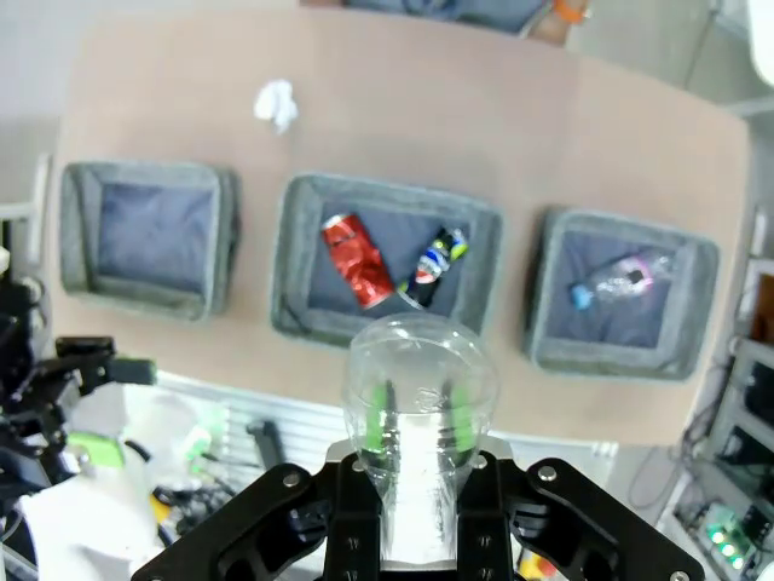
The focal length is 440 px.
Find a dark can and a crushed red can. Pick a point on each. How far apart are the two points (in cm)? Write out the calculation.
Dark can: pixel (450, 245), depth ~ 56.3 cm
Crushed red can: pixel (358, 263), depth ~ 58.0 cm
Offset in the image plane ~ 12.1 cm
Depth offset = 58.0 - 56.3 = 1.7 cm
Total distance = sqrt(offset in the image plane**2 + depth offset**2) = sqrt(12.1**2 + 1.7**2) = 12.2 cm
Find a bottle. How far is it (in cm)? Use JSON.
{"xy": [624, 279], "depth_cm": 55.8}
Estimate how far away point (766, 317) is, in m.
1.34
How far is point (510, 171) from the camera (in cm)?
59.1
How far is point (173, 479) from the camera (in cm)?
78.7
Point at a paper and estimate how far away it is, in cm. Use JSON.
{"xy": [275, 105], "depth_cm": 55.3}
